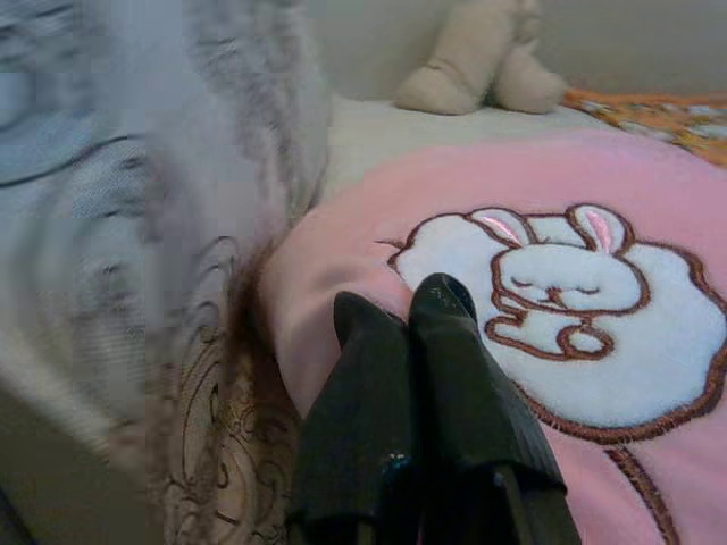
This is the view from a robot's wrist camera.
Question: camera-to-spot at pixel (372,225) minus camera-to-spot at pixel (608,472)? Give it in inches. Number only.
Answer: 2.5

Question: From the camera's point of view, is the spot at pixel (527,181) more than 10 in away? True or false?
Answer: False

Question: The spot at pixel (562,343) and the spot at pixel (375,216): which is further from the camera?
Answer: spot at pixel (375,216)

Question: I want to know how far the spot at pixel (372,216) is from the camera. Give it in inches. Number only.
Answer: 6.6

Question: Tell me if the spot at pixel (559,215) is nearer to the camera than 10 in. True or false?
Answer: True

